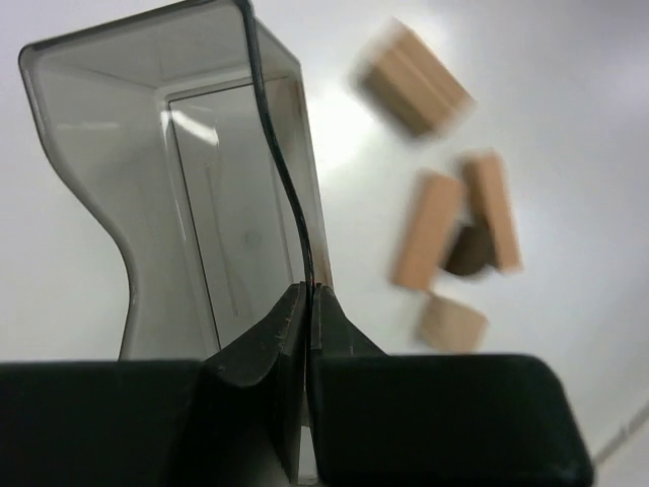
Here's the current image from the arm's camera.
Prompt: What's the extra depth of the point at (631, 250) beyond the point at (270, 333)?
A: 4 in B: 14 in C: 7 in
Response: C: 7 in

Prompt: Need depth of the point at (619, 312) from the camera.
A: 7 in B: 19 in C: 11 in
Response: C: 11 in

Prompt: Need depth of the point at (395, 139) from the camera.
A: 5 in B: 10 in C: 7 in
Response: B: 10 in

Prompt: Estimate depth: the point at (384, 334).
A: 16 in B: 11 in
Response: B: 11 in

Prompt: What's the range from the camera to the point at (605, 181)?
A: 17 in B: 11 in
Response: B: 11 in

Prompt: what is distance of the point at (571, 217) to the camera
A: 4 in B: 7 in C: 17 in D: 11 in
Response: D: 11 in

